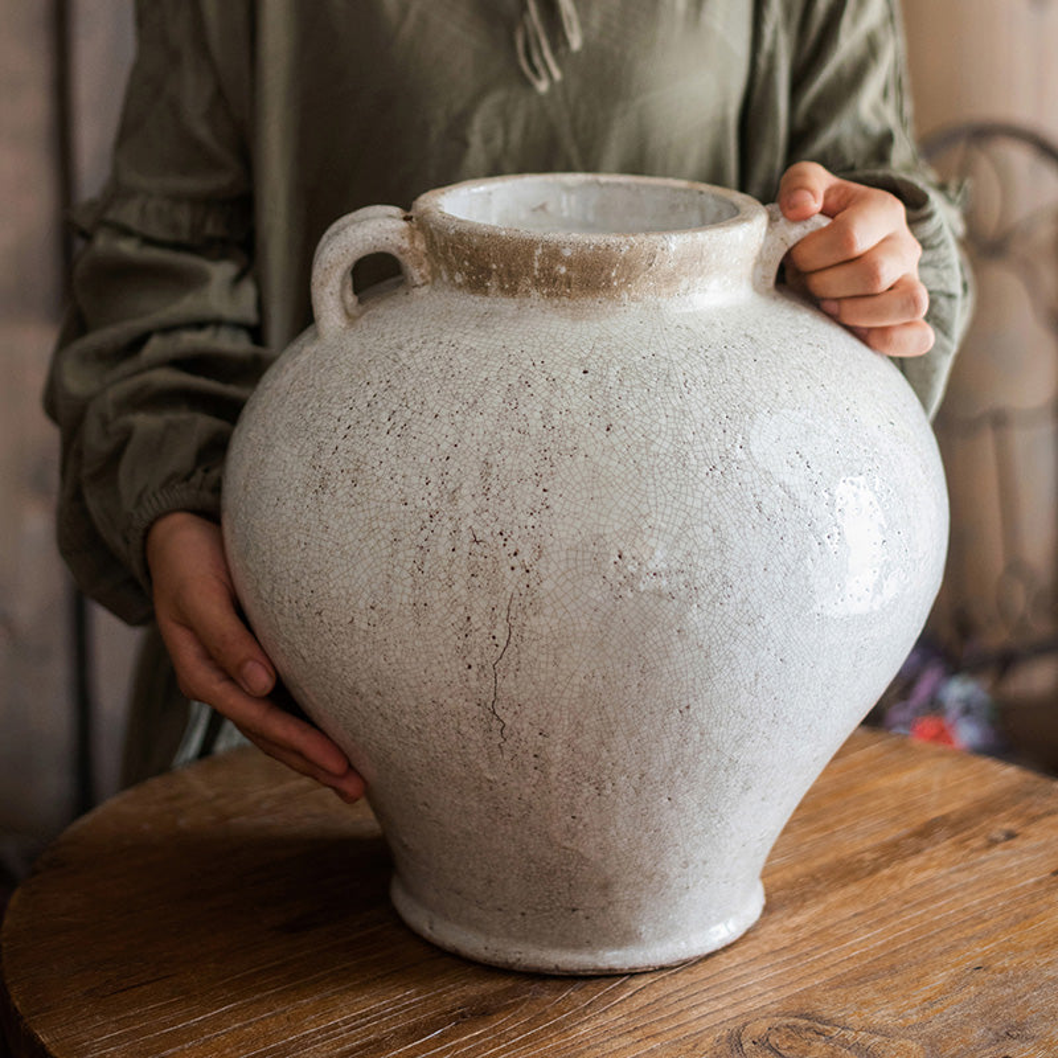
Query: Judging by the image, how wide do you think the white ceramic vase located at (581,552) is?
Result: 33.0 cm
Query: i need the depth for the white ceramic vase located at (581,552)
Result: 94.0 cm
